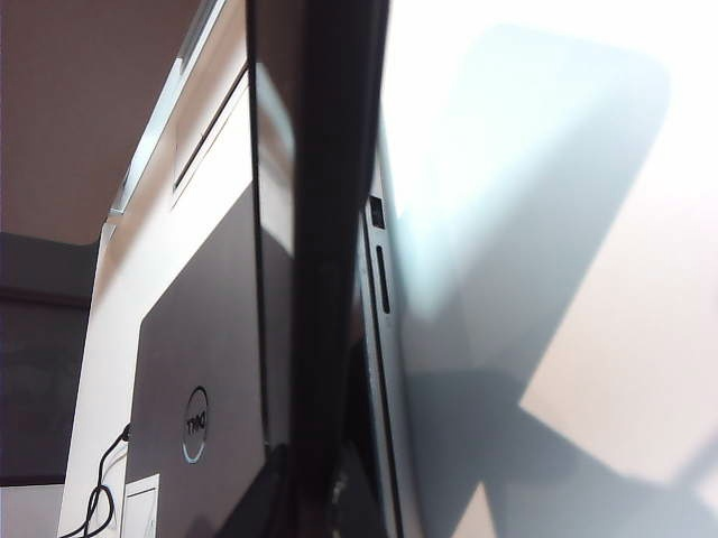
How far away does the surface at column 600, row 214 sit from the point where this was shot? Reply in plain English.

The surface at column 600, row 214 appears at a camera distance of 0.121m.

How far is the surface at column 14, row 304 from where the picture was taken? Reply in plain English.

The surface at column 14, row 304 has a depth from the camera of 2.691m.

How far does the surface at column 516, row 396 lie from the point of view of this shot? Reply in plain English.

The range from the camera to the surface at column 516, row 396 is 0.130m.

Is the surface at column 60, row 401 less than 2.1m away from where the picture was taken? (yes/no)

No.

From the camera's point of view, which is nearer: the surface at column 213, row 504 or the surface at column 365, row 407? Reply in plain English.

Between the surface at column 213, row 504 and the surface at column 365, row 407, the one more in the foreground is the surface at column 365, row 407.

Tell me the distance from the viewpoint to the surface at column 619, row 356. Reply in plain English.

From the lens, the surface at column 619, row 356 is about 0.110m away.

